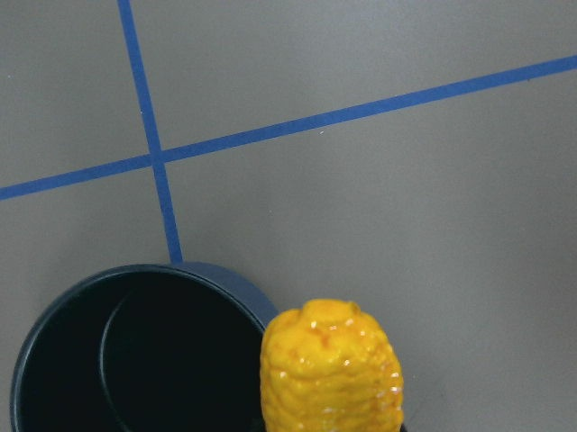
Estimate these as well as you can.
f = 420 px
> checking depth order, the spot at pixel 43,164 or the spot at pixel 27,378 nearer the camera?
the spot at pixel 27,378
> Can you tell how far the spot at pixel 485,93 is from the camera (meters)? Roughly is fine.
0.31 m
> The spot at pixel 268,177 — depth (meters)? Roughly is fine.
0.33 m
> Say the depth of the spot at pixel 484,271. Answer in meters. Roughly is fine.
0.31 m
